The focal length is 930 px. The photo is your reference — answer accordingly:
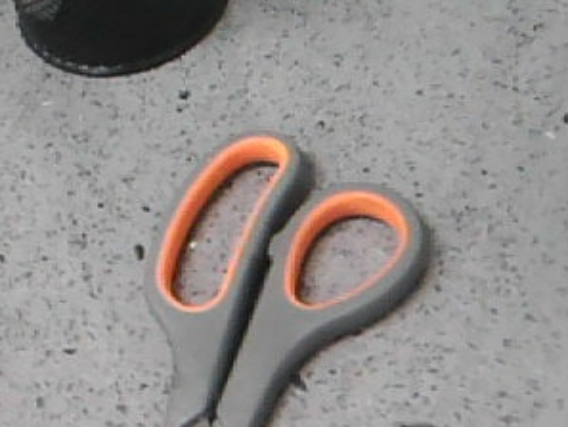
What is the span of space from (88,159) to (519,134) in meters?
0.140

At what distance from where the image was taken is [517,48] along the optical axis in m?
0.327

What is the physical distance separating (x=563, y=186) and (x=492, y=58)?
5.7 centimetres

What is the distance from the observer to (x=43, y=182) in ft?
1.022

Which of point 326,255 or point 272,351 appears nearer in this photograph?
point 272,351

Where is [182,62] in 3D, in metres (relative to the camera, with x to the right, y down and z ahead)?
(-0.037, -0.055, 0.339)

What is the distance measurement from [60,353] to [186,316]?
0.041 m

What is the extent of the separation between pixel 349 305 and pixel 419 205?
4.8 centimetres

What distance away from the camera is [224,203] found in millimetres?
298

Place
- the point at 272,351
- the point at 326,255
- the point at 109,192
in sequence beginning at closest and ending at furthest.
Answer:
1. the point at 272,351
2. the point at 326,255
3. the point at 109,192

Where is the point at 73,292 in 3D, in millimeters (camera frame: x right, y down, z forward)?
(-65, 24, 284)

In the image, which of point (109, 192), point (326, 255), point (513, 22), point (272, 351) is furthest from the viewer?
point (513, 22)

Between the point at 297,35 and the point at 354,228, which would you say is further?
the point at 297,35

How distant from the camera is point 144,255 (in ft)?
0.951

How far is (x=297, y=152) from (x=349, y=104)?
0.037 metres

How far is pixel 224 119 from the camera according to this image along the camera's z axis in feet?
1.052

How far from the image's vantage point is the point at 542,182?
0.293 meters

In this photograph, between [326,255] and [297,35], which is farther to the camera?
[297,35]

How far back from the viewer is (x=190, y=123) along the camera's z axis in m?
0.321

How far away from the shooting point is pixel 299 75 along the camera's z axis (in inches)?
12.98

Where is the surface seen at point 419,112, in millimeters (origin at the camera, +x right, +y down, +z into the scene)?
(44, -33, 314)

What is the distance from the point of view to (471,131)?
1.007 ft

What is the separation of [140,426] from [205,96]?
0.405ft
